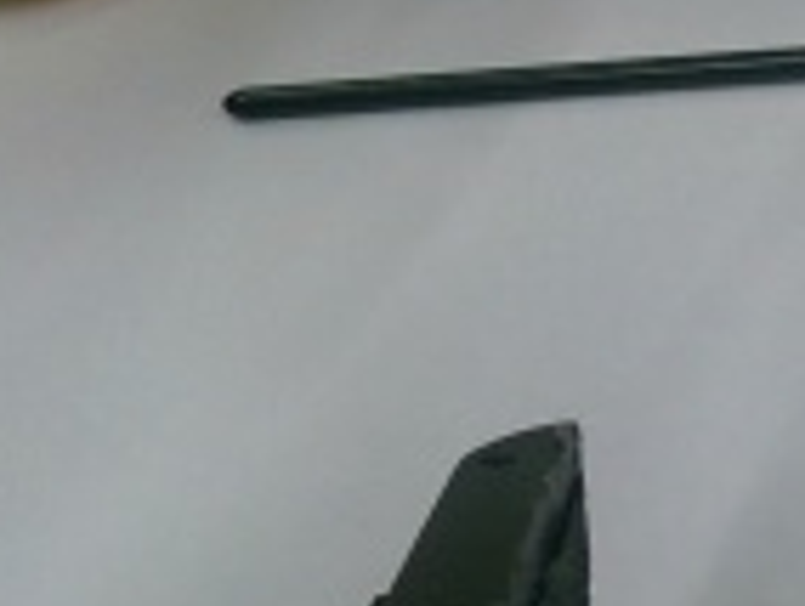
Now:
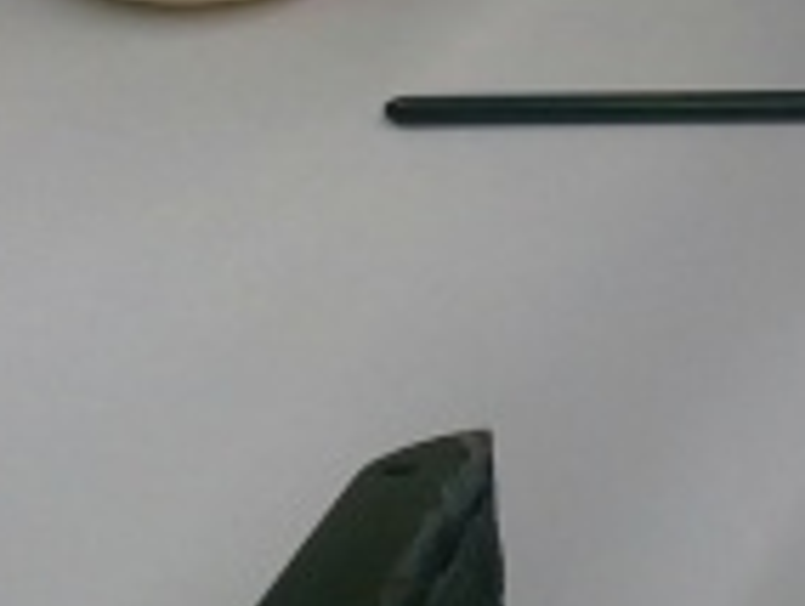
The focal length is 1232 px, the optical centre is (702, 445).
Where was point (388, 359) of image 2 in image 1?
[240, 387]
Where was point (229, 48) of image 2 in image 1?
[54, 42]
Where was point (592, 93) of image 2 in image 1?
[455, 71]
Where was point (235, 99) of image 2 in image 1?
[62, 100]
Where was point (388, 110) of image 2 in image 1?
[230, 104]
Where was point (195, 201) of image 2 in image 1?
[21, 219]
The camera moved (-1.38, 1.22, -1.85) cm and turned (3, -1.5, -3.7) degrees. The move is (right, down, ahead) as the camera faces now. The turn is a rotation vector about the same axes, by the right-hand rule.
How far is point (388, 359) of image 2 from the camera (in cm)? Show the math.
Match in image 1: (240, 387)
Lens distortion: small
Without the rotation = (240, 387) rotated by (-3, 1.5, 3.7) degrees = (280, 423)
Parallax in x = 280 - 388 = -108 px
Pixels from centre = 280 - 702 = -422 px
Depth = (focal length · move right - pixels from centre · move ahead) / parallax = (1232 · (-1.38) - (-422) · (-1.85)) / (-108) = (-1700.16 - 780.7) / (-108) = -2480.86 / (-108) = 23.0 cm
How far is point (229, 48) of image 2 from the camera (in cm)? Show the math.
Match in image 1: (54, 42)
Lens distortion: small
Without the rotation = (54, 42) rotated by (-3, 1.5, 3.7) degrees = (129, 78)
Parallax in x = 129 - 229 = -100 px
Pixels from centre = 129 - 702 = -573 px
Depth = (focal length · move right - pixels from centre · move ahead) / parallax = (1232 · (-1.38) - (-573) · (-1.85)) / (-100) = (-1700.16 - 1060.05) / (-100) = -2760.21 / (-100) = 27.6 cm
